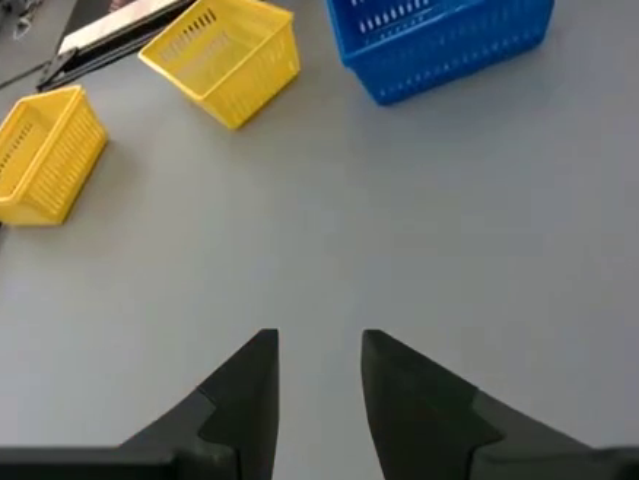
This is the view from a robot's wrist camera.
[request] How should the jaws travel relative to themselves to get to the top blue basket seen at (415, 43) in centimetres?
[reply] right by 8 centimeters; up by 9 centimeters; forward by 26 centimeters
[request] Tell me which way, left or right, the TCP should go for the yellow basket seen at (26, 180).
[reply] left
[request] How much further along its pointing direction must the tool tip go to reach the level of the yellow basket seen at (26, 180) in centimetres?
[reply] 36 centimeters
